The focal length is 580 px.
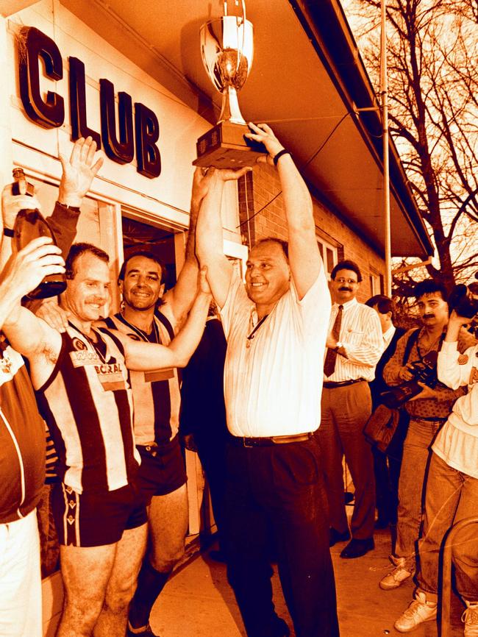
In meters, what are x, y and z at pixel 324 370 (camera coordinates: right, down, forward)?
(0.68, 0.41, 4.61)

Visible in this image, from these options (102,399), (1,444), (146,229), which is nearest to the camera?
(1,444)

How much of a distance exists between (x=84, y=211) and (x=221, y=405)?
5.21 feet

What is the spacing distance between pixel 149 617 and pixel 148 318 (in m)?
1.79

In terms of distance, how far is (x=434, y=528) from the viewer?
3387 mm

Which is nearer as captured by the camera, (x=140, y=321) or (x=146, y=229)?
(x=140, y=321)

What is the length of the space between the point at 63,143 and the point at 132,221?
2390mm

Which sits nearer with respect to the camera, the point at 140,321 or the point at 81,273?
the point at 81,273

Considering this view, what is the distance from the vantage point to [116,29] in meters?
3.80

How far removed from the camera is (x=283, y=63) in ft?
14.0

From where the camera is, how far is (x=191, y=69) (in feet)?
14.8

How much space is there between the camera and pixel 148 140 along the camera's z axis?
13.8ft

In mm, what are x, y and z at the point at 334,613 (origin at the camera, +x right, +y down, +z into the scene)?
(407, 1260, 2469)

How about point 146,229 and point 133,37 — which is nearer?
point 133,37

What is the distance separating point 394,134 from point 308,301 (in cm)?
1832

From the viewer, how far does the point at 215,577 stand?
3.98m

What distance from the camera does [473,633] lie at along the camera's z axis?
121 inches

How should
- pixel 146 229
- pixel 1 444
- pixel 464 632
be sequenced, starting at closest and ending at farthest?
pixel 1 444
pixel 464 632
pixel 146 229

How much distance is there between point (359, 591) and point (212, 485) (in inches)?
46.0

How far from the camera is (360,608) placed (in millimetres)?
3527

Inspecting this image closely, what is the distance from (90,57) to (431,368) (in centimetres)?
295

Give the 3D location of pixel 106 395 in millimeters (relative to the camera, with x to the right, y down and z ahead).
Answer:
(-557, 324, 2434)

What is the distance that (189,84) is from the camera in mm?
4789
